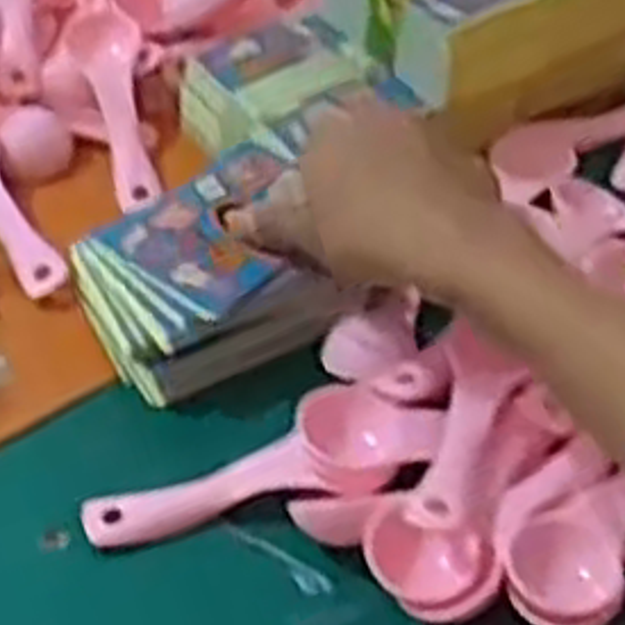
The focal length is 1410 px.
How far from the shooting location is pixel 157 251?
54.8cm

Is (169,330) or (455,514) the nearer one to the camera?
(455,514)

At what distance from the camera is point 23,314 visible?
0.57 meters

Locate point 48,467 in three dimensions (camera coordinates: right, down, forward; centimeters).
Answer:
(-9.6, 5.6, 51.2)

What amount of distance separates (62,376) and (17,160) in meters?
0.13

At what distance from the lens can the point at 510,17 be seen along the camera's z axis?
23.16 inches

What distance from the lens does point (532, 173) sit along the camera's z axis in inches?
24.26

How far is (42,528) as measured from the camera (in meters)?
0.49

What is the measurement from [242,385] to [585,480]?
0.14 meters

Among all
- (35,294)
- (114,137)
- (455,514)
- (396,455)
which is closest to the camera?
(455,514)

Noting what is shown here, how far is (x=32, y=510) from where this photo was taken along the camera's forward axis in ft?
1.63

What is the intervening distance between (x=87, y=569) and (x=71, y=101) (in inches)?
9.98

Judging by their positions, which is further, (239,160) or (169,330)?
(239,160)

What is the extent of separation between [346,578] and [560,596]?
6.9 centimetres

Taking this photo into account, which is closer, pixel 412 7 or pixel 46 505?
pixel 46 505

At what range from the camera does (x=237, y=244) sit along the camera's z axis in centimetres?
54.5

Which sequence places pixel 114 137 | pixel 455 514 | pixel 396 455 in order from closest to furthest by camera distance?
pixel 455 514, pixel 396 455, pixel 114 137

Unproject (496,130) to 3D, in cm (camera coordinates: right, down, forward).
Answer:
(8.2, -8.1, 63.4)

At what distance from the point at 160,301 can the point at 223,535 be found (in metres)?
0.09

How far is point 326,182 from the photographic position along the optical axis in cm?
47.7

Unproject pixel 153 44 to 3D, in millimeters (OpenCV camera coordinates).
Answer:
(-75, -126, 663)

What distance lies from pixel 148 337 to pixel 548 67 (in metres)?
0.23

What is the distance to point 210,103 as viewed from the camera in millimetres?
630
